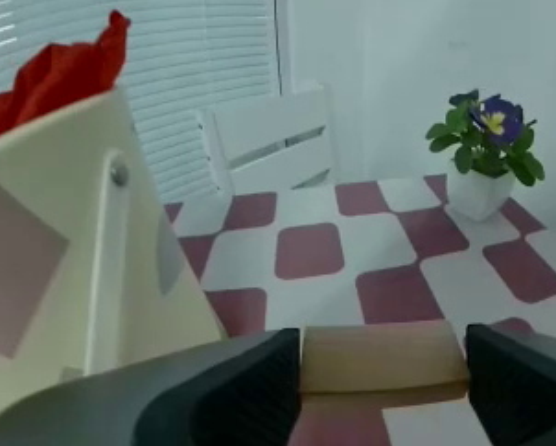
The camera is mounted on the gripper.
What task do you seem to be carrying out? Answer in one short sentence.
I seem to be moving a tan block that is held between my gripper's fingers.

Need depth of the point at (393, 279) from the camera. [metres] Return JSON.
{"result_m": 0.238}

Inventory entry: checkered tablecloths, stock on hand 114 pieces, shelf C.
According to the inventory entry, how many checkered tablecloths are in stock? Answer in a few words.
114 pieces

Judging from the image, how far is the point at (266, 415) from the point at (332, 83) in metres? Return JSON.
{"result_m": 0.780}

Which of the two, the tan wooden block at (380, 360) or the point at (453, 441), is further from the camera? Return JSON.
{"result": "point at (453, 441)"}

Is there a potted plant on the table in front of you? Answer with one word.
Yes

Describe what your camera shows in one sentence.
A tan block sits between dark gripper fingers above a checkered tabletop, with a pale container holding something red on the left, a small flowering plant on the right, and a white chair and window blinds behind.

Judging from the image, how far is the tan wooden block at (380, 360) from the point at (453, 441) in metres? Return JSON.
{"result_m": 0.110}

